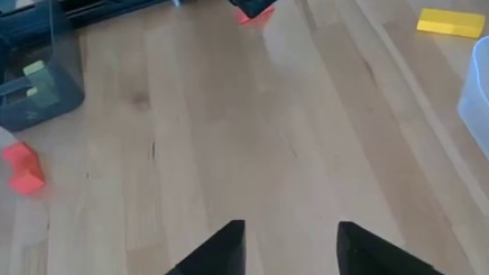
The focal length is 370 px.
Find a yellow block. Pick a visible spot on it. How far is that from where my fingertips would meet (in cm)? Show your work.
Where the fingertips would meet: pixel (289, 245), depth ≈ 10.9 cm
Yellow block: pixel (446, 21), depth ≈ 45.6 cm
Forward = object depth - fingertip depth = 45.6 - 10.9 = 34.7 cm
Right of the fingertips ≈ 23.3 cm
Down from the fingertips ≈ -22.1 cm
Straight-line distance = sqrt(forward^2 + right^2 + down^2) = sqrt(34.7^2 + 23.3^2 + (-22.1)^2) = 47.3 cm
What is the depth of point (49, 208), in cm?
44.0
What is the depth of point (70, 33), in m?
0.545
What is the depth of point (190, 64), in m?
0.513
